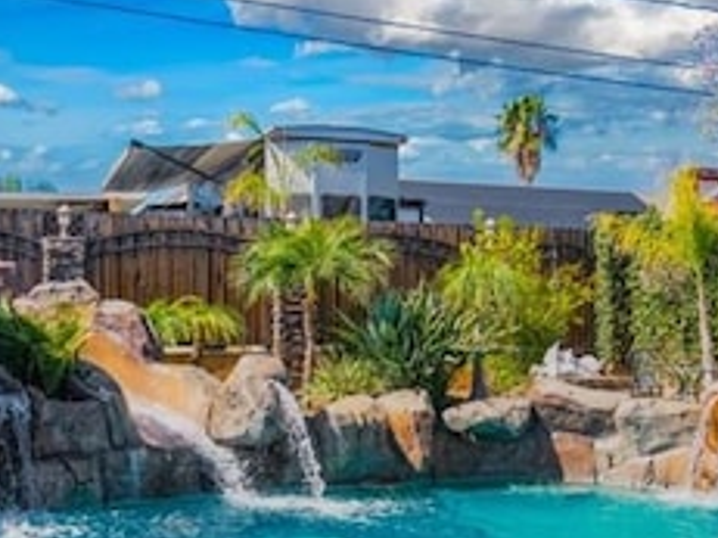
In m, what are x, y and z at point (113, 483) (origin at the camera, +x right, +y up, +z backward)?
(-2.38, -2.08, -10.51)

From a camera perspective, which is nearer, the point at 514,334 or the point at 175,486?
the point at 175,486

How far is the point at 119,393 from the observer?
11090 mm

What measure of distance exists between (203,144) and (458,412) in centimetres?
2337

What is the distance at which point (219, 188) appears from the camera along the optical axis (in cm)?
3001

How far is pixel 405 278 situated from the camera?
17159 millimetres

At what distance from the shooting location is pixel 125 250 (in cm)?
1578

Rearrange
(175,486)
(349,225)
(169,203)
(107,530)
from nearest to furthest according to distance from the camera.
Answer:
(107,530) < (175,486) < (349,225) < (169,203)

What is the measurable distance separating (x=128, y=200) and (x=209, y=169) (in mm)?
2424

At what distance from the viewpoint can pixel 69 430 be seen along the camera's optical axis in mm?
10360

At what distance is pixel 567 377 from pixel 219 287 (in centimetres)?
513

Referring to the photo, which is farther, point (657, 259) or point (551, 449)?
point (657, 259)

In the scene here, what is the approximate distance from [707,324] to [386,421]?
4615 millimetres

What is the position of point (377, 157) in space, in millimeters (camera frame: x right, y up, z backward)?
(485, 3228, -33248)

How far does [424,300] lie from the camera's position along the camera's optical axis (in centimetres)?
1331

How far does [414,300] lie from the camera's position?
1330 cm

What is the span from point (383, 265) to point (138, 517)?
225 inches

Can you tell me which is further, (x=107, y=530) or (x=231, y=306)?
(x=231, y=306)

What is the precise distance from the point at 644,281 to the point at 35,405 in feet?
28.5

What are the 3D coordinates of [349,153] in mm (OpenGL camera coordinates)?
(-326, 3233, -32302)

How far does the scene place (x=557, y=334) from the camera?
15546mm

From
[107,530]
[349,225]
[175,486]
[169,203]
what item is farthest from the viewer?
[169,203]

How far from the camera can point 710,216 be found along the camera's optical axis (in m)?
14.2
